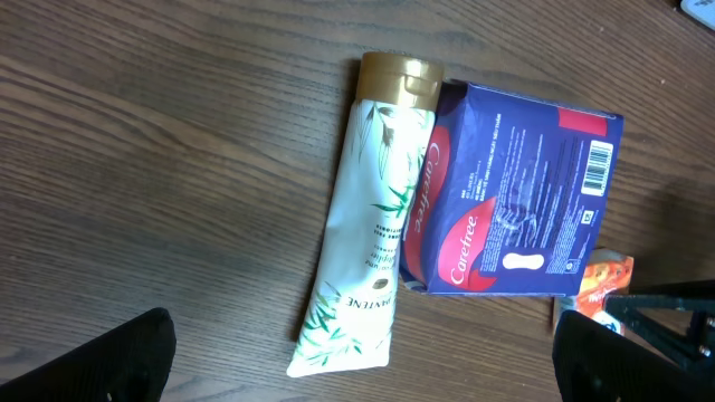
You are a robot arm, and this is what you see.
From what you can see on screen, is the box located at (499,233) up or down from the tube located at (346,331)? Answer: Up
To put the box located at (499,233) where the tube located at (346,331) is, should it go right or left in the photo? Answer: Left
